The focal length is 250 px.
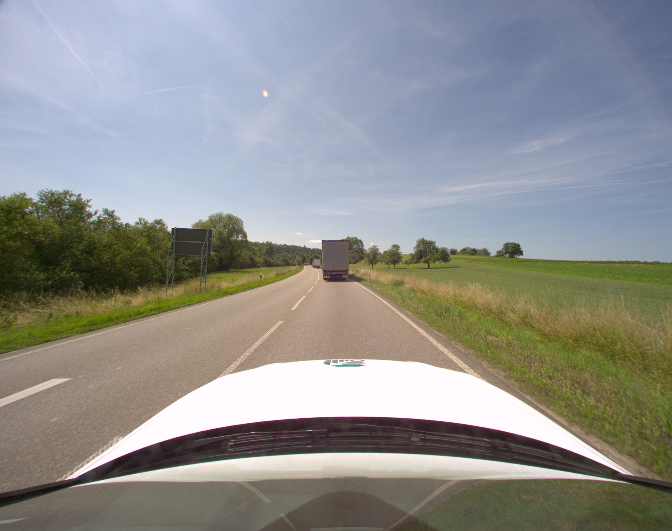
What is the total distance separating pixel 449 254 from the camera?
56.5 metres

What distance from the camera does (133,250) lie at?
16.4m

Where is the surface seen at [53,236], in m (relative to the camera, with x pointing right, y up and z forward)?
(-12.76, 1.23, 11.18)

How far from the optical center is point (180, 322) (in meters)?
7.01

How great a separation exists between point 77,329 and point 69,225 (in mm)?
15754

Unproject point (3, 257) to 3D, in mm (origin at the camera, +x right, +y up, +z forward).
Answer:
(-14351, 262, 10692)

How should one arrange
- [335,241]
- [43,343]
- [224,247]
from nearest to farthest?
[43,343] < [335,241] < [224,247]

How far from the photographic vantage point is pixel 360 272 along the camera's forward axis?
33152 millimetres

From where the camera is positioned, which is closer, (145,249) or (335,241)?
(145,249)

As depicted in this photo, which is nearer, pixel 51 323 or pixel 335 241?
pixel 51 323

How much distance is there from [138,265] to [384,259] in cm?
4894

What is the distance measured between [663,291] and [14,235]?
114 ft

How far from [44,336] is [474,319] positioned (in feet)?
32.6

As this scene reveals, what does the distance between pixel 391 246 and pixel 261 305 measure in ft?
176

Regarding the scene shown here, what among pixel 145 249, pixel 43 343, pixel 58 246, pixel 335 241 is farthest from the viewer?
pixel 335 241

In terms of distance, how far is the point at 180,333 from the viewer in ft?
18.9

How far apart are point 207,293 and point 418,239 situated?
53.0 meters

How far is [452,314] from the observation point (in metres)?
7.38

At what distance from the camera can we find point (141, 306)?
8.82 meters

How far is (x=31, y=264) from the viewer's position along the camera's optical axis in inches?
504

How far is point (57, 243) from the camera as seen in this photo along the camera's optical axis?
14262 millimetres

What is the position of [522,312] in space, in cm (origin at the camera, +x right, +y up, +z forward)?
(365, -96, 505)

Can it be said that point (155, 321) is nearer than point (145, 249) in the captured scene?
Yes
